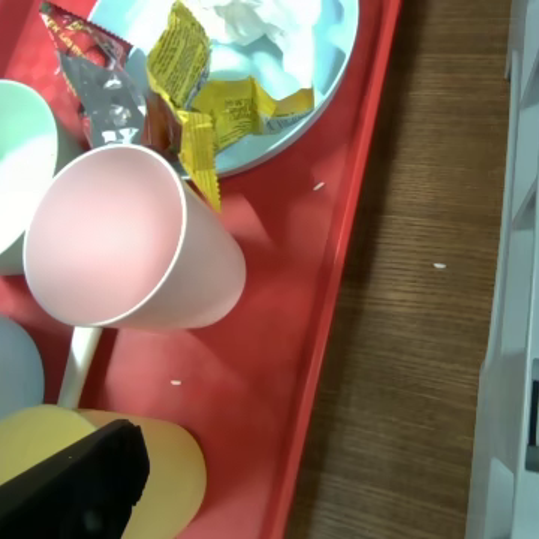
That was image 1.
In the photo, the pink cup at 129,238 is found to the left of the gripper.
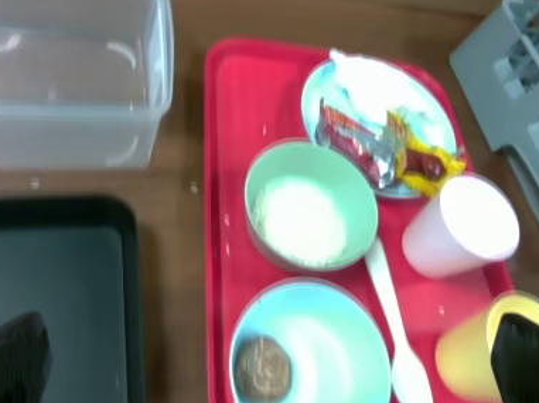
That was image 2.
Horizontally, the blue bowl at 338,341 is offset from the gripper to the right.
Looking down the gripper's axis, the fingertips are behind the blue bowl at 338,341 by 20.2 cm.
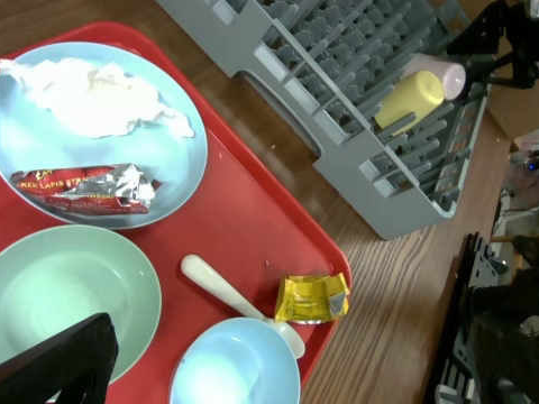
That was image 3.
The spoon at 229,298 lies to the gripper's left.
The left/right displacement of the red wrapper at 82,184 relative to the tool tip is 16.2 cm to the left.
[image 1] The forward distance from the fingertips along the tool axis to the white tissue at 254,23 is 22.1 cm.
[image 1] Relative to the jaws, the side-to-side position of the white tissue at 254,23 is 4.8 cm to the left.
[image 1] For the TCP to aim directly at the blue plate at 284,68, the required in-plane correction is 3.1 cm to the left and 6.1 cm up.
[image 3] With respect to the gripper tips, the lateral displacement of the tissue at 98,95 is 17.2 cm to the left.
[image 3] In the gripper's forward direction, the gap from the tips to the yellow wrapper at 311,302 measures 22.9 cm.
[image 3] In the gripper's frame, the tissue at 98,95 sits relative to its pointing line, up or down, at 1.8 cm up.
